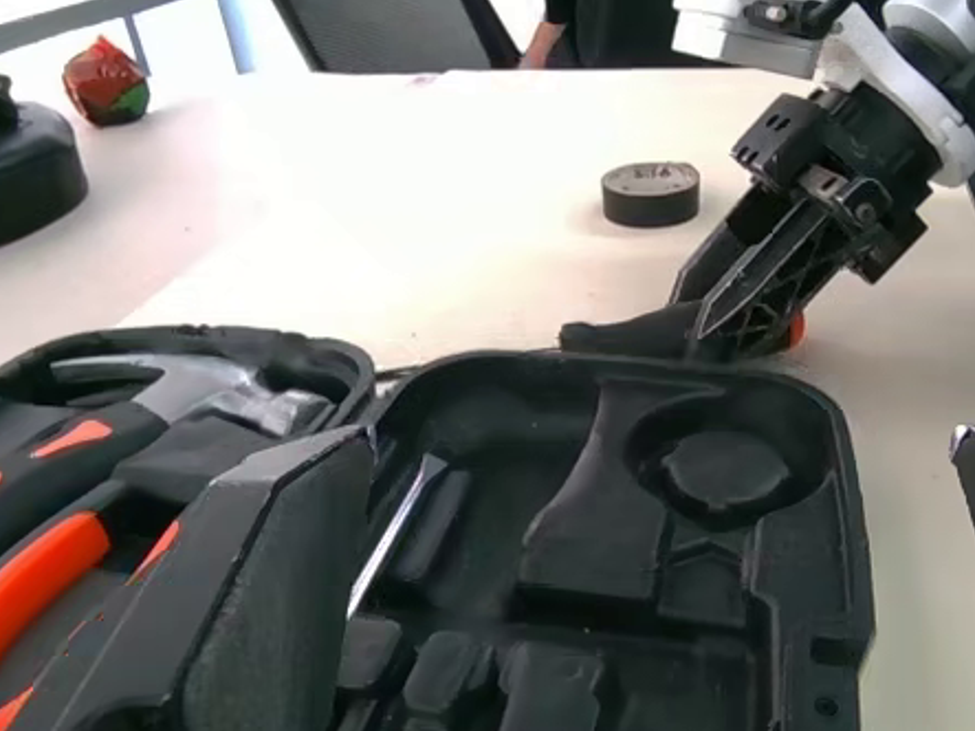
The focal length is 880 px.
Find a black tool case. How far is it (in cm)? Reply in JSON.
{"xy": [584, 694], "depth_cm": 18.7}
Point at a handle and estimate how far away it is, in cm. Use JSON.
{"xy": [31, 580], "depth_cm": 22.1}
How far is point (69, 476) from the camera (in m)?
0.26
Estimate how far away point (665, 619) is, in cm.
21.2
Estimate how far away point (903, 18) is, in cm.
28.4
